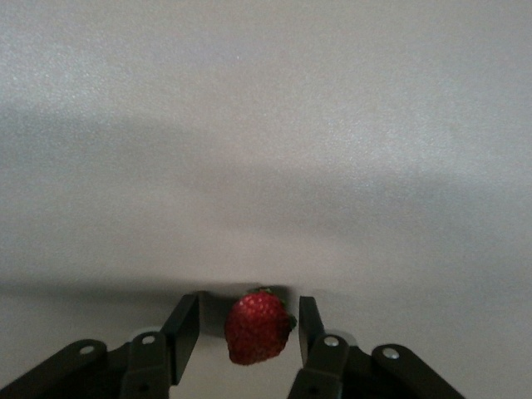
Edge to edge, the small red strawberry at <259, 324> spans 0.03 m.
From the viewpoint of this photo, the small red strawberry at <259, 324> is 0.14 m away.
